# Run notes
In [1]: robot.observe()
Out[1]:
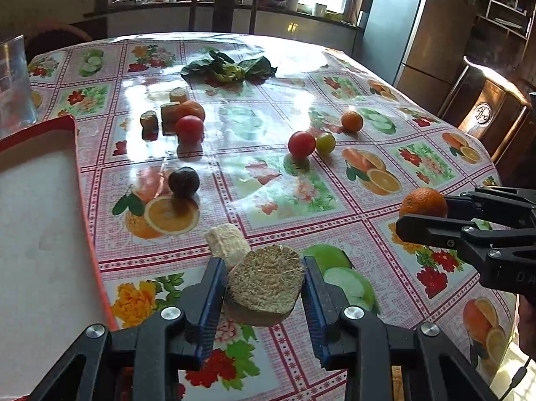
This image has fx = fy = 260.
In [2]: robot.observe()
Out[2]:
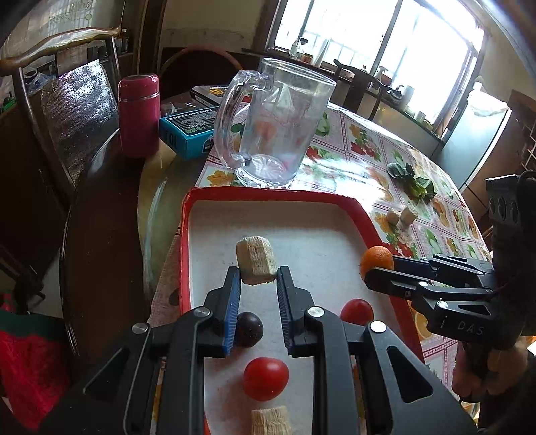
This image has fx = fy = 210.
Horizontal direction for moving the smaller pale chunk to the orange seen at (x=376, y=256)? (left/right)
right
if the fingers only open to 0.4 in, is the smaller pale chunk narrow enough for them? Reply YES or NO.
NO
